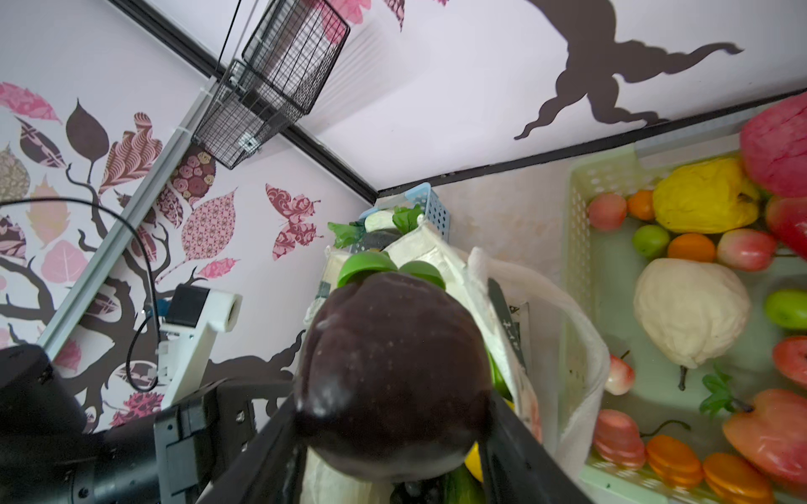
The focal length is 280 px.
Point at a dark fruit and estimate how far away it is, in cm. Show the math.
Pixel: (393, 371)
Edges: (301, 360), (489, 398)
Size in the image = sqrt((489 - 301)^2 + (398 - 360)^2) = 192 px
Actual size: about 5.5 cm
Depth = focal length * actual size / size in the image = 280 * 5.5 / 192 = 8.0 cm
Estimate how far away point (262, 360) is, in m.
0.679
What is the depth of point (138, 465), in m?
0.191
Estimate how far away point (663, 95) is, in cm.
36.2
